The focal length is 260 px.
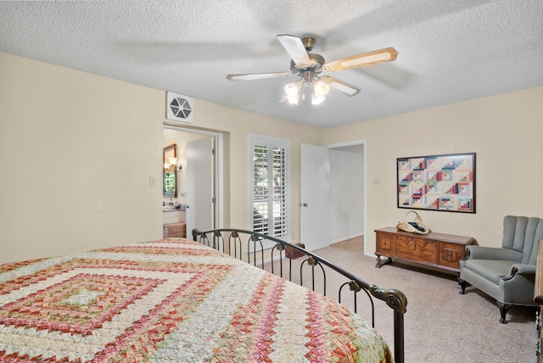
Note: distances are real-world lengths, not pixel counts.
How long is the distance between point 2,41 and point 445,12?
3.27m

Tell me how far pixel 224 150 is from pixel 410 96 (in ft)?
8.57

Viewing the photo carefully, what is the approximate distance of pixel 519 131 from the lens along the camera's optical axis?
3111 millimetres

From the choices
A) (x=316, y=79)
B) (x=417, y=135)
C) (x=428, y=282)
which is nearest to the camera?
(x=316, y=79)

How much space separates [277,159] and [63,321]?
143 inches

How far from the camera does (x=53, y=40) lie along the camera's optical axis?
6.70ft

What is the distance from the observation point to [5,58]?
7.30 feet

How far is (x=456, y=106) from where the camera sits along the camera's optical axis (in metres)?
3.59

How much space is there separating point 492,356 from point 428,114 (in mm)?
3082

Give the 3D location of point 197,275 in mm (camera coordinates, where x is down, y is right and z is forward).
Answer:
(538, -426, 1494)

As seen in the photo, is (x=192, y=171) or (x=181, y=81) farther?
(x=192, y=171)

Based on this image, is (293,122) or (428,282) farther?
(293,122)

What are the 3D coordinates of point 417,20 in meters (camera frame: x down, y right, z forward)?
(-1.10, 0.99, 1.78)

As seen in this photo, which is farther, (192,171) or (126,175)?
(192,171)

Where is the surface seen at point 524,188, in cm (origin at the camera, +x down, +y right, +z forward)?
(9, 300, 308)

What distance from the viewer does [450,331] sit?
2.21 metres

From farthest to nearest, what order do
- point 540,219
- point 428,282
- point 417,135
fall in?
point 417,135 → point 428,282 → point 540,219

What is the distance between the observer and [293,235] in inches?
182

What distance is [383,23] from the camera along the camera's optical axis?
1.80 metres

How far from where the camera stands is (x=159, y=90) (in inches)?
123

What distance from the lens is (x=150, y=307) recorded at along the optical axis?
3.67ft

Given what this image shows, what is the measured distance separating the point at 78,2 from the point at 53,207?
1.81 m

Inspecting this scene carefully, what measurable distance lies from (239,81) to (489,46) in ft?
7.28
